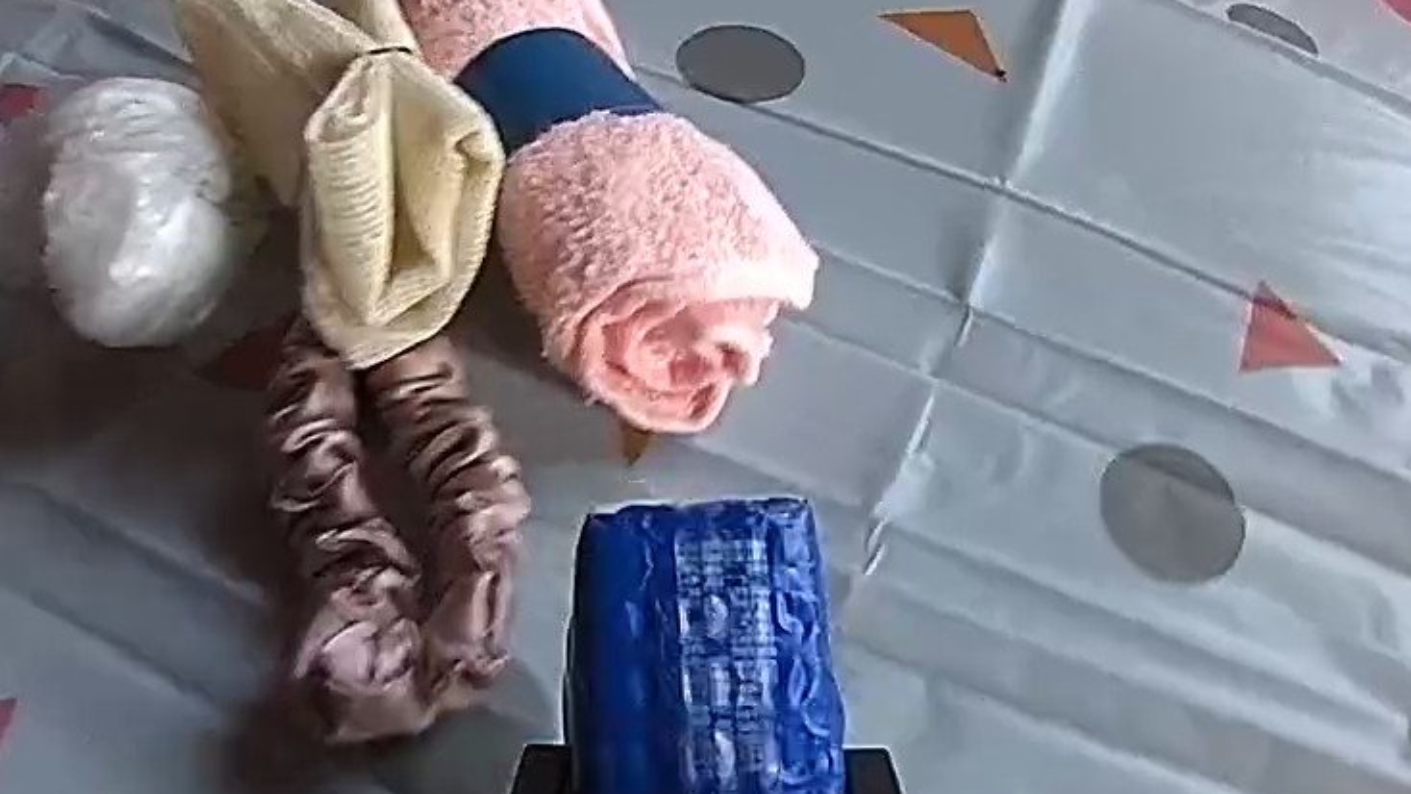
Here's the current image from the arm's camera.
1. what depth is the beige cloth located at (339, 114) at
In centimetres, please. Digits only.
18.2
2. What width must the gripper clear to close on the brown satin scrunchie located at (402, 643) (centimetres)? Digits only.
4.0
